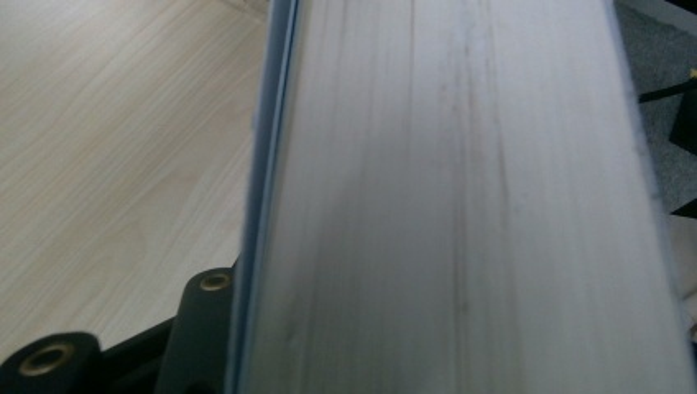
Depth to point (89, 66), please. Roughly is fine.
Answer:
Looks like 12 in.
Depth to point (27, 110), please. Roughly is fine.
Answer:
Looks like 11 in.
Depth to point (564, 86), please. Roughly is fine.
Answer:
Looks like 3 in.
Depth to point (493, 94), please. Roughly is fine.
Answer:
Looks like 3 in.
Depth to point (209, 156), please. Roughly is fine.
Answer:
Looks like 11 in.
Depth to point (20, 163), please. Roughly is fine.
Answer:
Looks like 11 in.
